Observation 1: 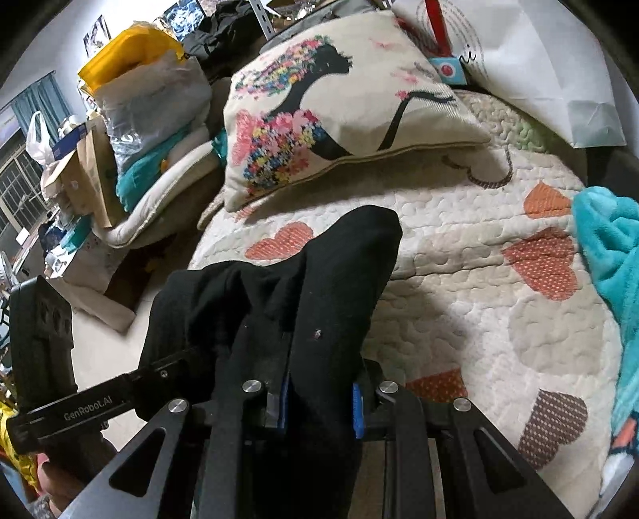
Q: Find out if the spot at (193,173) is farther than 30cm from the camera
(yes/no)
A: Yes
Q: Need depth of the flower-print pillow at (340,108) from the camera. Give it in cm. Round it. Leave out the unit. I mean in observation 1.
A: 24
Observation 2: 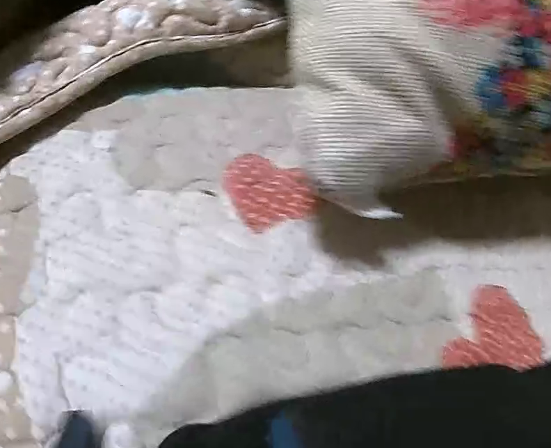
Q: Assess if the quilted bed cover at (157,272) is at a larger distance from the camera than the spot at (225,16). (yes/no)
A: No
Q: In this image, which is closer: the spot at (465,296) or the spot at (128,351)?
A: spot at (128,351)
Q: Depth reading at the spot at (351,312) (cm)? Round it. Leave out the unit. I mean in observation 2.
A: 15
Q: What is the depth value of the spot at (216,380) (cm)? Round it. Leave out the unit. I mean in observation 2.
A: 12
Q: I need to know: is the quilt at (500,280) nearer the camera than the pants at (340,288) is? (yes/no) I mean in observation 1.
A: No
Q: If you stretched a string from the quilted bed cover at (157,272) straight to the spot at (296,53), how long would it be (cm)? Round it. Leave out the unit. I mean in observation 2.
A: 9
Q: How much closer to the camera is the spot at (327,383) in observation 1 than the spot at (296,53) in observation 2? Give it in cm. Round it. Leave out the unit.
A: 5
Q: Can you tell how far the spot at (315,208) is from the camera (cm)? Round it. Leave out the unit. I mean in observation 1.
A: 33
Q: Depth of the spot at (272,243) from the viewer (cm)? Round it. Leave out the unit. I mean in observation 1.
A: 32
